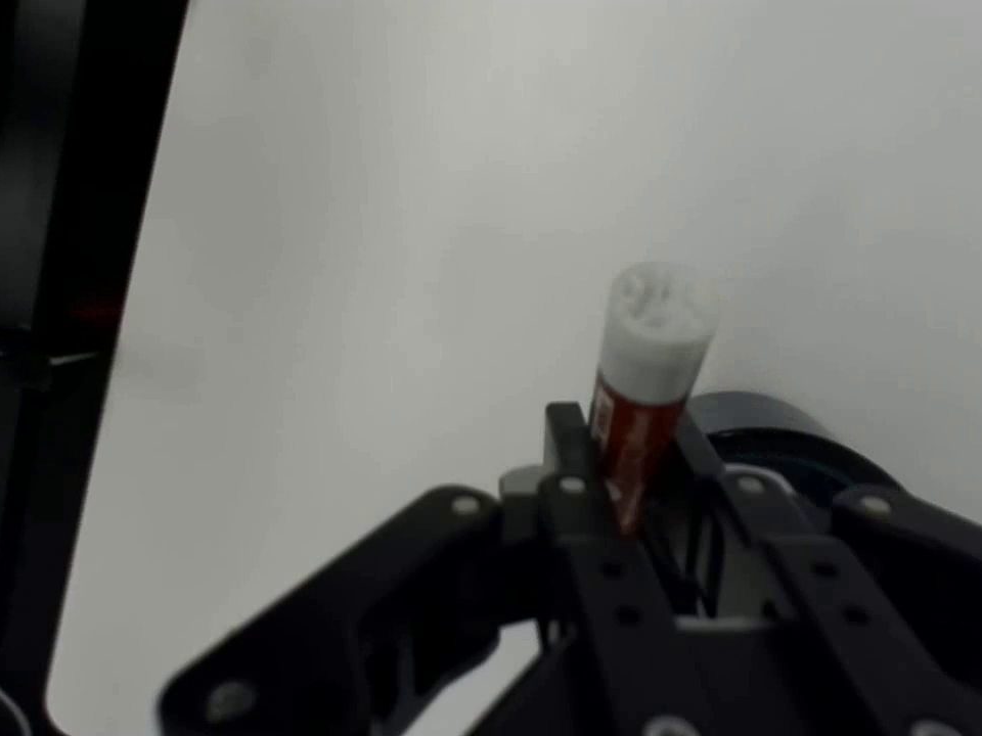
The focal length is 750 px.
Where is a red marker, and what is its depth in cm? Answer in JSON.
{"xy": [661, 315], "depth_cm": 12.0}
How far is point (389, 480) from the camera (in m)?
0.354
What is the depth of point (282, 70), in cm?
33.1
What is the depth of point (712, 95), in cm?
30.1
